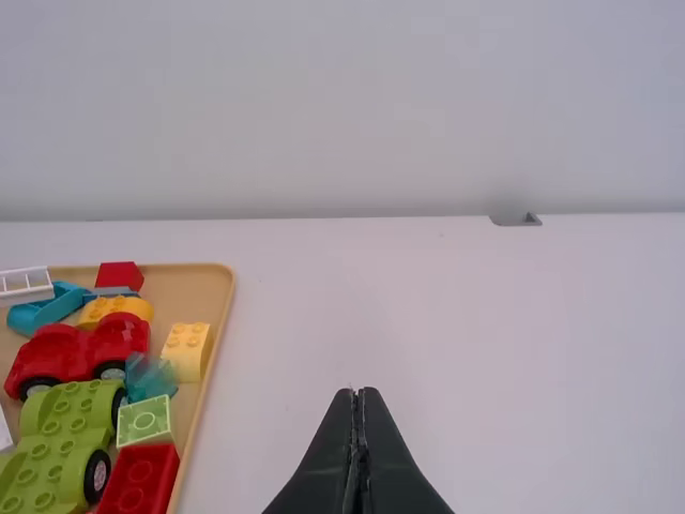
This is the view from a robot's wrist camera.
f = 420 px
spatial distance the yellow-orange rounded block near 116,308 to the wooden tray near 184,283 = 8 cm
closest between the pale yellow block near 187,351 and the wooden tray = the pale yellow block
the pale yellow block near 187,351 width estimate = 4 cm
